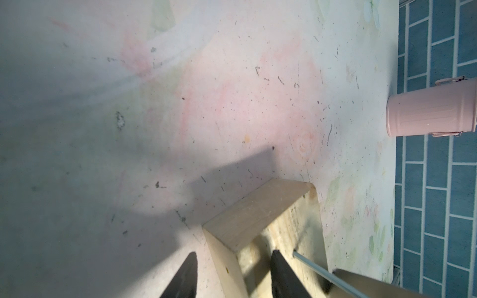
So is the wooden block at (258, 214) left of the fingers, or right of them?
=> The wooden block at (258, 214)? right.
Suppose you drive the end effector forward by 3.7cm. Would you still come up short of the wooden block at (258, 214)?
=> No.
